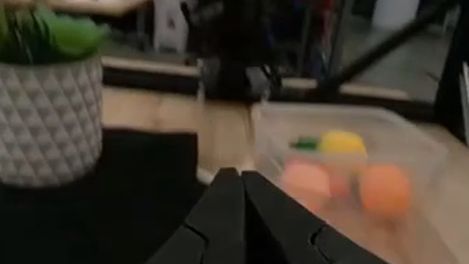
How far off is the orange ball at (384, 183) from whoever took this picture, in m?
The orange ball at (384, 183) sits about 0.419 m away.
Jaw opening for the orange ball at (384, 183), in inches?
Best guess: 2.0 in.
